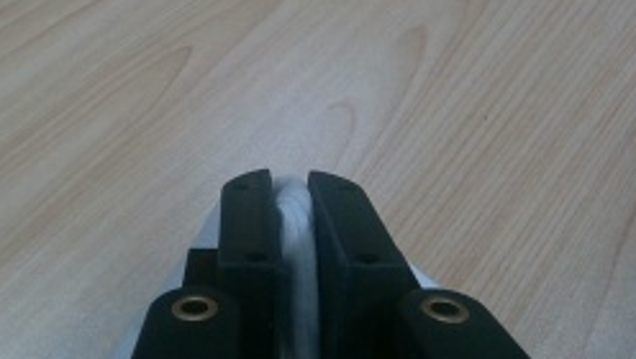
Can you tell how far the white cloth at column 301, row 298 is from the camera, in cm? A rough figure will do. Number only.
9
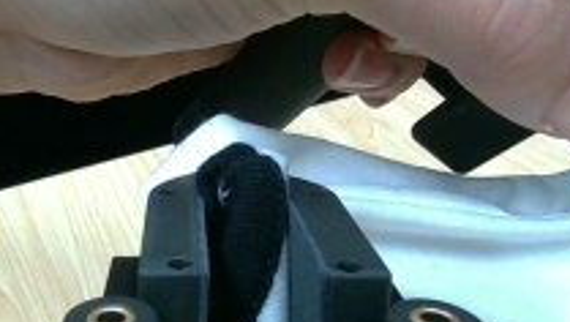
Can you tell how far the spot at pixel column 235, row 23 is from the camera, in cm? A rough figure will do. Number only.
10
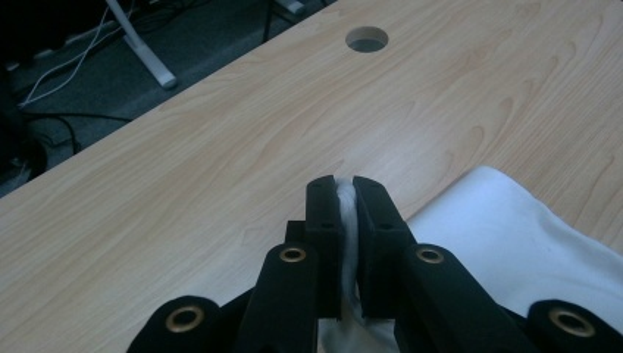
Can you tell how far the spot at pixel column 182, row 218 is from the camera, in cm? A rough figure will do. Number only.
27
